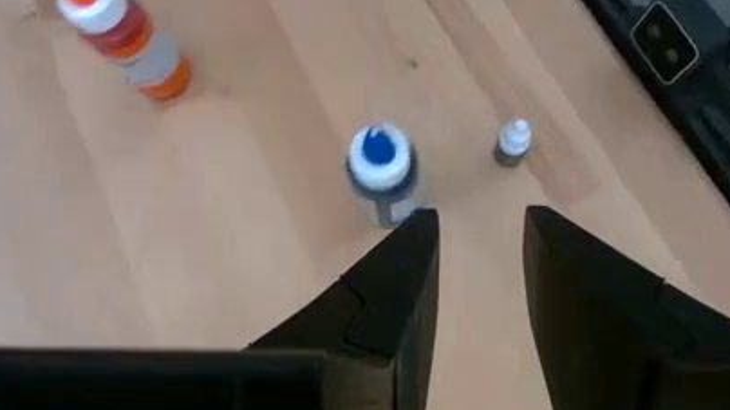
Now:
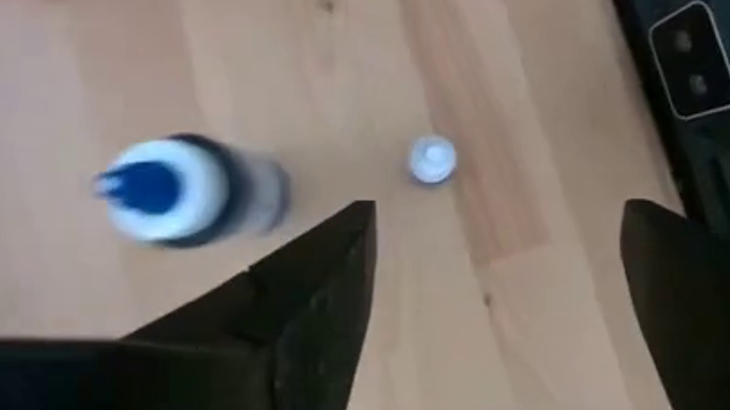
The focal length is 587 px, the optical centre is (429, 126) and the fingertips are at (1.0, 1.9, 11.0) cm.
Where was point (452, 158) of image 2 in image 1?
[529, 128]
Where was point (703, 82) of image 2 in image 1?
[675, 53]
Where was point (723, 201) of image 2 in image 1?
[714, 136]
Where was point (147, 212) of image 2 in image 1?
[375, 162]
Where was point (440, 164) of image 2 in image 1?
[524, 133]
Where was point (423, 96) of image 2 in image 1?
[492, 107]
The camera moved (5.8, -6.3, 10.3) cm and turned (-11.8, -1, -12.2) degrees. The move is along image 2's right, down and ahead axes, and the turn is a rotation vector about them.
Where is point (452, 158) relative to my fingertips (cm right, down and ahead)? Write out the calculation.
Same point in image 1: (529, 128)
Lens distortion: small
Without the rotation = (529, 128) rotated by (11.8, 1, 12.2) degrees = (552, 29)
Disparity in y = 29 - 158 = -129 px
Pixels from centre = 29 - 126 = -97 px
Depth = (focal length * move down - pixels from centre * move ahead) / disparity = (587 * (-6.3) - (-97) * 10.3) / (-129) = (-3698.1 - (-999.1)) / (-129) = -2699 / (-129) = 20.9 cm
Right of the camera = (x - centre x) * depth / focal length = (452 - 429) * 20.9 / 587 = 0.8 cm
Down from the camera = (y - centre y) * depth / focal length = (158 - 126) * 20.9 / 587 = 1.1 cm
Offset = (right, down, depth) - fingertips = (0.8, 1.1, 20.9) - (1.0, 1.9, 11.0) = (-0.2, -0.8, 9.9) cm
Between the fingers? no
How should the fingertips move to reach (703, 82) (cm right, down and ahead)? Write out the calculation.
Same point in image 1: (675, 53)
Lens distortion: small
Without the rotation = (675, 53) rotated by (11.8, 1, 12.2) degrees = (721, -16)
Disparity in y = -16 - 82 = -98 px
Pixels from centre = -16 - 126 = -142 px
Depth = (focal length * move down - pixels from centre * move ahead) / disparity = (587 * (-6.3) - (-142) * 10.3) / (-98) = (-3698.1 - (-1462.6)) / (-98) = -2235.5 / (-98) = 22.8 cm
Right of the camera = (x - centre x) * depth / focal length = (703 - 429) * 22.8 / 587 = 10.6 cm
Down from the camera = (y - centre y) * depth / focal length = (82 - 126) * 22.8 / 587 = -1.7 cm
Offset = (right, down, depth) - fingertips = (10.6, -1.7, 22.8) - (1.0, 1.9, 11.0) = (9.6, -3.6, 11.8) cm
Between the fingers? no
